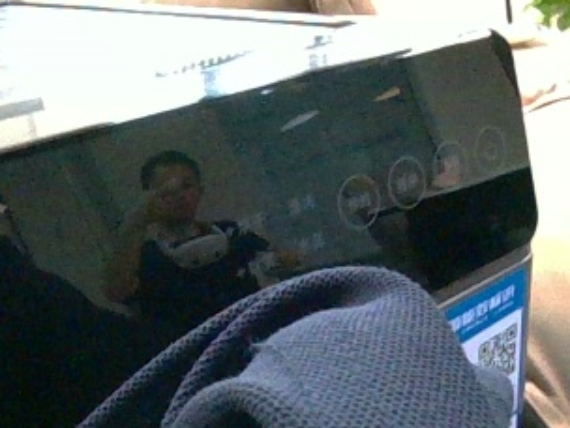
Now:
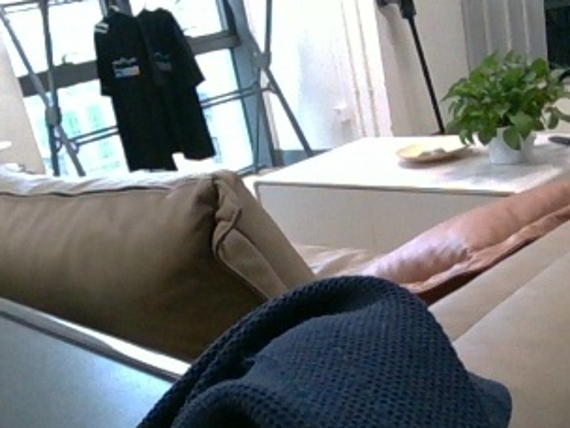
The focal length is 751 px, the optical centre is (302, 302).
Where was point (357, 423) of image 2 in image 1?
on the gripper
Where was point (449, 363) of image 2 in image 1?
on the gripper
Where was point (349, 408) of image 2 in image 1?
on the gripper
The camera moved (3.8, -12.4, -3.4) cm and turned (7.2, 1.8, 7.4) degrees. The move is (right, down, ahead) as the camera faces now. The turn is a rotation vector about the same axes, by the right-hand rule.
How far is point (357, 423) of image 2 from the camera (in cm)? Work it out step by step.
In image 1: it moves with the camera, so can't triangulate
Depth by eye ~ 7.0 cm
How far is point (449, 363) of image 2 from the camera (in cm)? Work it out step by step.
In image 1: it moves with the camera, so can't triangulate
Depth by eye ~ 8.1 cm
